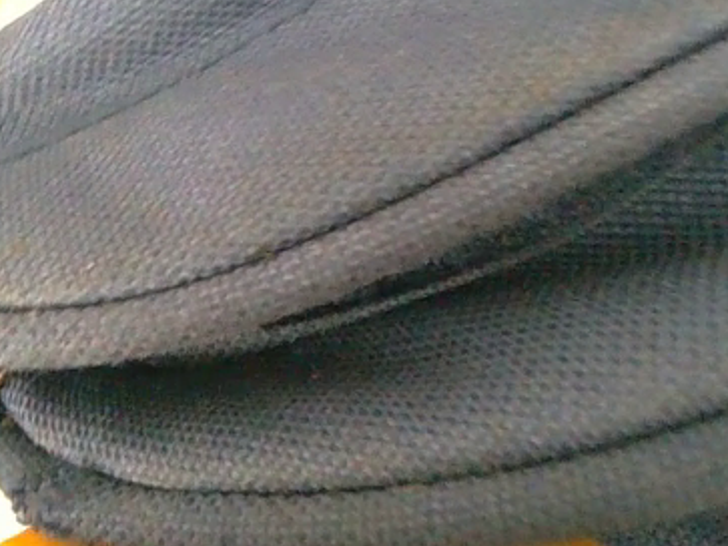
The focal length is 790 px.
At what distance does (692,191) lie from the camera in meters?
0.084

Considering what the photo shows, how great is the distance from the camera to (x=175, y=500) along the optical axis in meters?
0.074

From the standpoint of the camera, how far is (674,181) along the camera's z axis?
84mm

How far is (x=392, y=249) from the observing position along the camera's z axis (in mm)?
77

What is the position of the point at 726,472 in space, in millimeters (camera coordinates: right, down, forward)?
(32, 17, 73)

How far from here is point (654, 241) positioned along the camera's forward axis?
85 millimetres

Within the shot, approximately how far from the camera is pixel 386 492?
7.4cm

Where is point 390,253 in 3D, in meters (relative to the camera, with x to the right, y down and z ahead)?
(0.002, -0.002, 0.077)

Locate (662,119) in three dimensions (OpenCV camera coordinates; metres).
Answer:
(0.029, -0.015, 0.077)

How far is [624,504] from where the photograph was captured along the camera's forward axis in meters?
0.074

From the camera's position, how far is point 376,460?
0.240 ft

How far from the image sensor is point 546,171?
77mm
